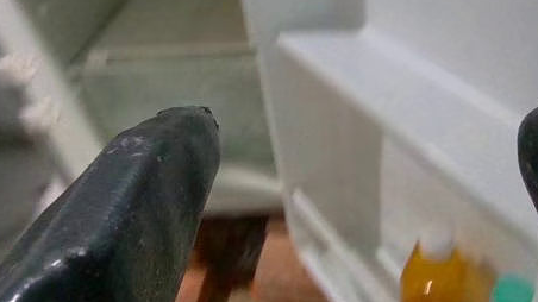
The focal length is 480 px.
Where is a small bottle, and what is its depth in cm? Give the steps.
Location: (433, 280)
Edges: (401, 285), (464, 293)
Apparent size = sqrt((464 - 401)^2 + (293 - 285)^2) = 64 px
Real size ≈ 5.5 cm
Distance = focal length * real size / apparent size = 480 * 5.5 / 64 = 41.2 cm
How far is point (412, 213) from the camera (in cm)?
48.0
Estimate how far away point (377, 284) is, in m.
0.526
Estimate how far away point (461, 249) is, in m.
0.400
